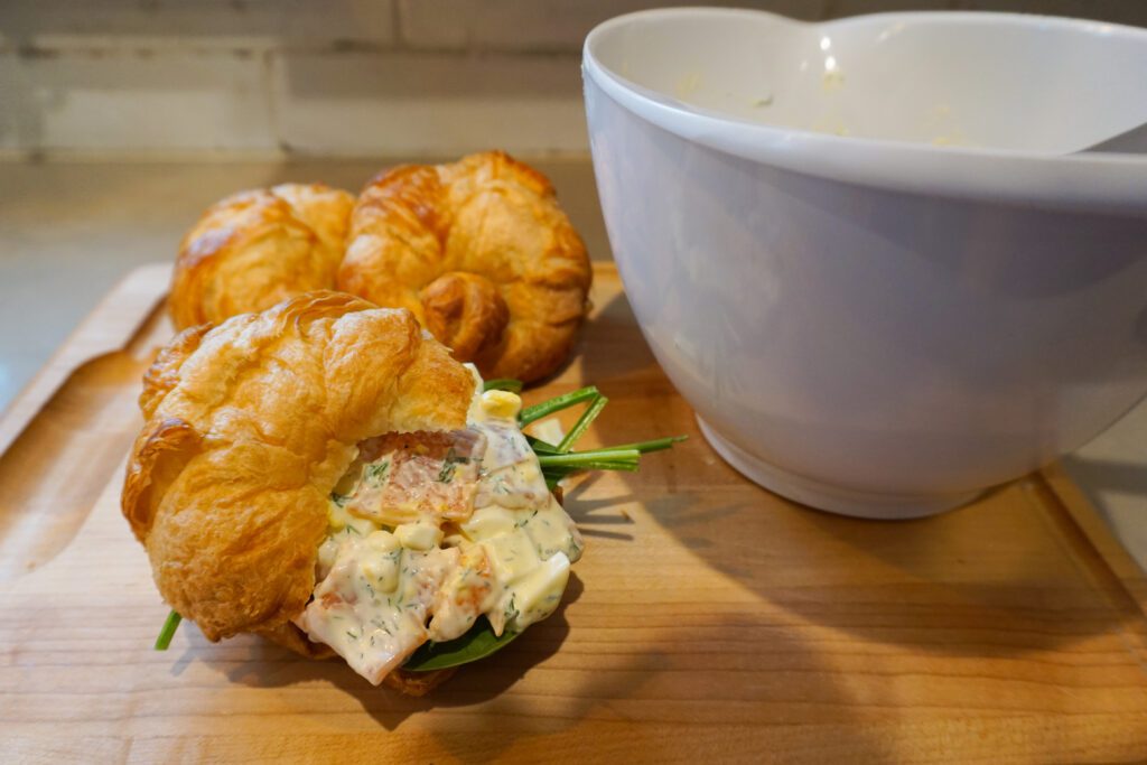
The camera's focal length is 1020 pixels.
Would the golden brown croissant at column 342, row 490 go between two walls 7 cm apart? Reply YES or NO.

NO

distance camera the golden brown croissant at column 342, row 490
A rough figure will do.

It's 11 in away.

